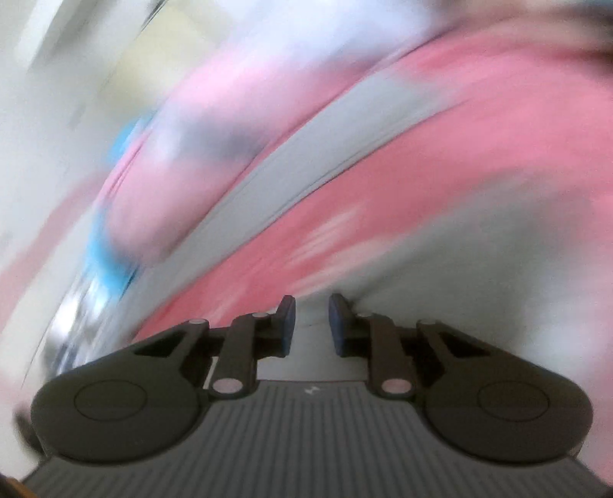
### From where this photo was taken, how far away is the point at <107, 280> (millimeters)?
approximately 649 mm

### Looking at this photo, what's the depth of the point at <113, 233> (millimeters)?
approximately 573 mm

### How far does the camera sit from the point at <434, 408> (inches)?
approximately 1.9 in

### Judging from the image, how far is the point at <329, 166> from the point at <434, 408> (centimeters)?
approximately 26.1 cm

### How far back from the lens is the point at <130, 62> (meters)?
approximately 1.634 m

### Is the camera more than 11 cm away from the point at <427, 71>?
yes

